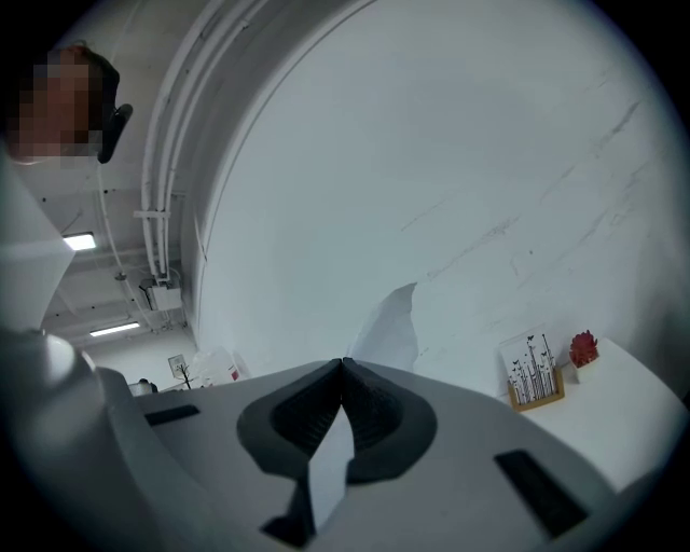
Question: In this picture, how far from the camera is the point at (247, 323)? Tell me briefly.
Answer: Somewhere near 80.2 centimetres.

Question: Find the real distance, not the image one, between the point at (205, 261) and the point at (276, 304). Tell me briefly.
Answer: About 123.8 centimetres.

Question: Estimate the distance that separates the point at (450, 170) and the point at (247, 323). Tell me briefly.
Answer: Looks like 103.0 centimetres.

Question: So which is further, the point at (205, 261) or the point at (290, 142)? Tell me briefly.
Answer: It's the point at (205, 261).

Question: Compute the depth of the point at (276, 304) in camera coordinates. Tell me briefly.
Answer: It's roughly 59.6 centimetres from the lens.

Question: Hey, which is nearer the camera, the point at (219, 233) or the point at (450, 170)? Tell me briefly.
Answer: The point at (450, 170) is in front.

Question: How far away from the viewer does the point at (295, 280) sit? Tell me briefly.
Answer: Estimated at 51.2 centimetres.

